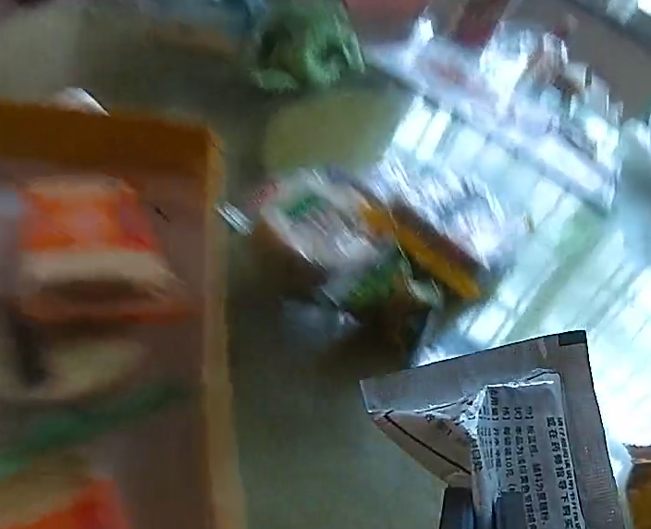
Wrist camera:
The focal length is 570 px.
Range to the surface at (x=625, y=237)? 20.1 in, roughly.
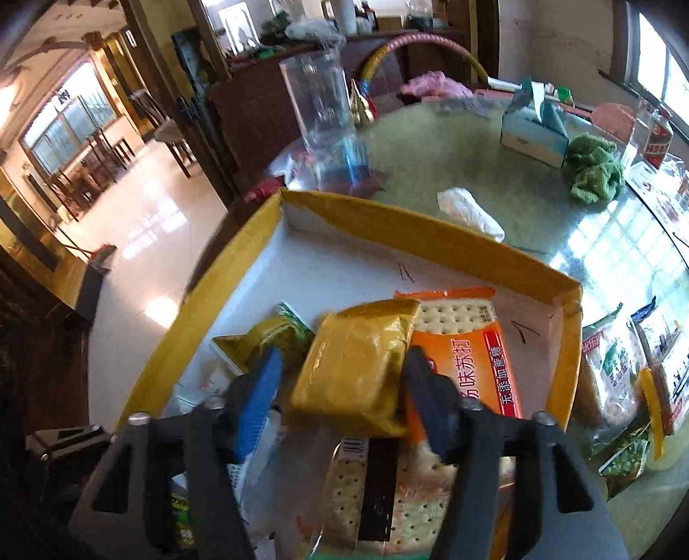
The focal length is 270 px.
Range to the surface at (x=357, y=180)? 10.8 in, roughly.
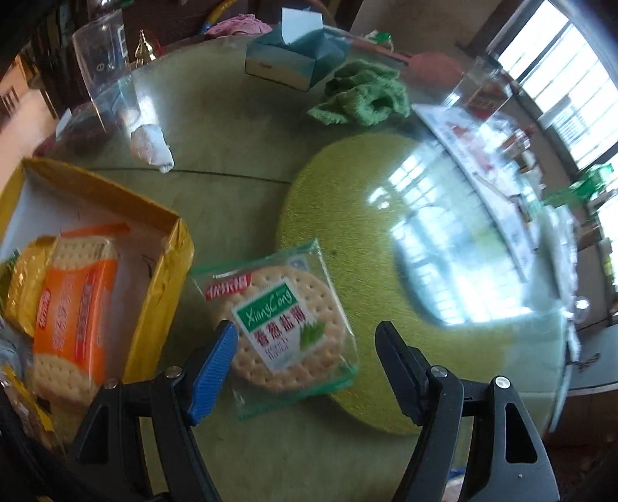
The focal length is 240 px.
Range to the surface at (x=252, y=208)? 6.7 in, roughly.
